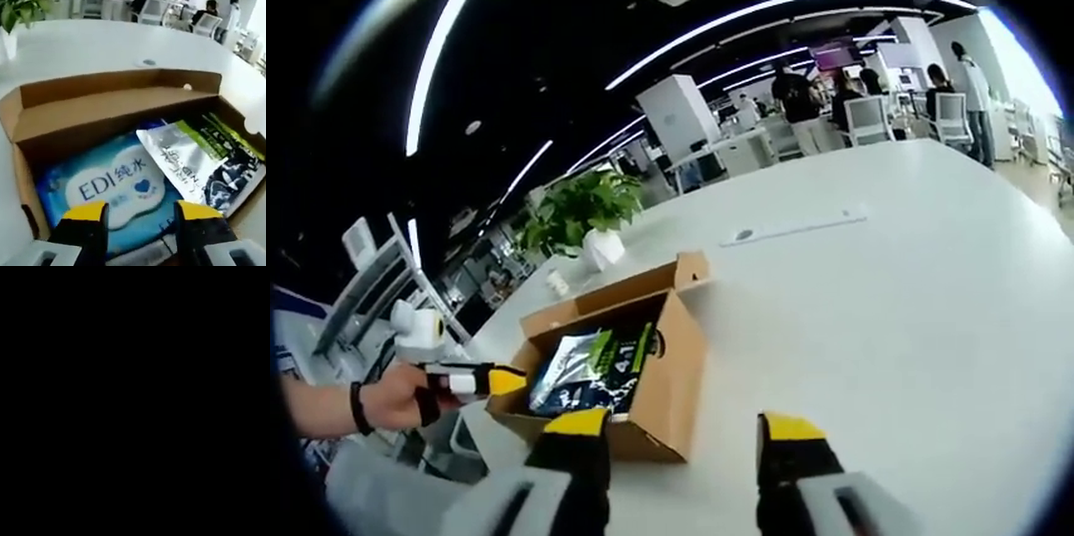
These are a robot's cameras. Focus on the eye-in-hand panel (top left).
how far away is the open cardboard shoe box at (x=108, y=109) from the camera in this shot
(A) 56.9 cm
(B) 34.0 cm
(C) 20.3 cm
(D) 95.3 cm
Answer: C
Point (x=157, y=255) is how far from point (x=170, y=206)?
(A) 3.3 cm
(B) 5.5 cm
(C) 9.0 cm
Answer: B
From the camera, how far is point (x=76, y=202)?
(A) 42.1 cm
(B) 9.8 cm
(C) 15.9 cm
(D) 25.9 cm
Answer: C
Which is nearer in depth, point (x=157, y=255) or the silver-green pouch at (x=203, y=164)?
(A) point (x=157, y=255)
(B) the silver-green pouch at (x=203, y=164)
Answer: A
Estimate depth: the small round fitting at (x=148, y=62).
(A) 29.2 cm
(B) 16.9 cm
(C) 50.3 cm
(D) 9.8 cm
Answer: C
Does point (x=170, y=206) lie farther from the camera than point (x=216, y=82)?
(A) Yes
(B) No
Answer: B
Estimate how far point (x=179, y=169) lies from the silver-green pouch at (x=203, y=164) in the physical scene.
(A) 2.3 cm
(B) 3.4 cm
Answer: B
